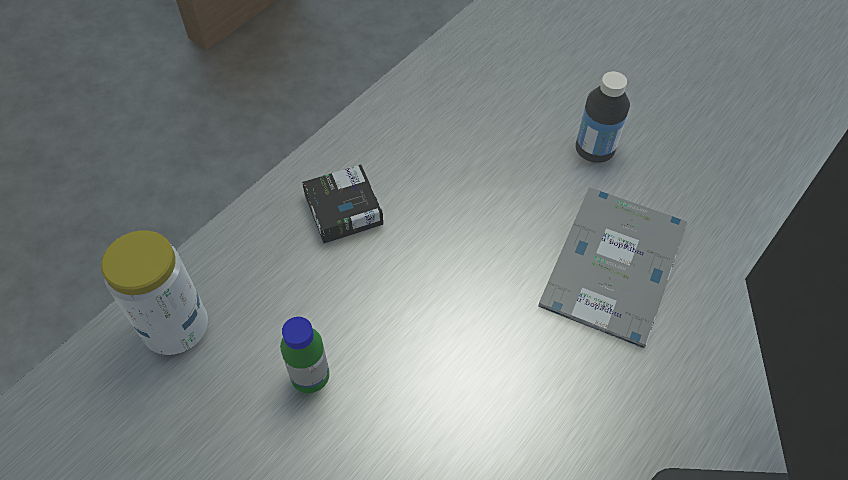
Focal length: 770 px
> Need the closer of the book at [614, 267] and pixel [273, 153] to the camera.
the book at [614, 267]
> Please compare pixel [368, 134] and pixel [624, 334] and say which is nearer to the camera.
pixel [624, 334]
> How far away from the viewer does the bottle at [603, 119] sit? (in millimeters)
951 millimeters
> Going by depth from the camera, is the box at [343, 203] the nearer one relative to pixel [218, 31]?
yep
